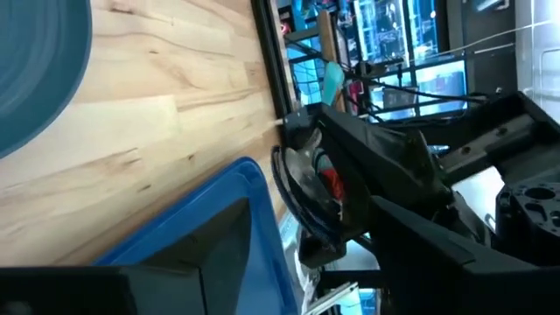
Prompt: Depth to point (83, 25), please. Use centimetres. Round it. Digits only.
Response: 19

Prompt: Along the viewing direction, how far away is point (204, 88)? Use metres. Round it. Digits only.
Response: 0.37

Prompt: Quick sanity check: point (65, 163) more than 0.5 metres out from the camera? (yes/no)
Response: no

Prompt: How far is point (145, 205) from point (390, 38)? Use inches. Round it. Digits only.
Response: 165

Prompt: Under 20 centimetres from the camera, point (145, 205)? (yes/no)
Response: no

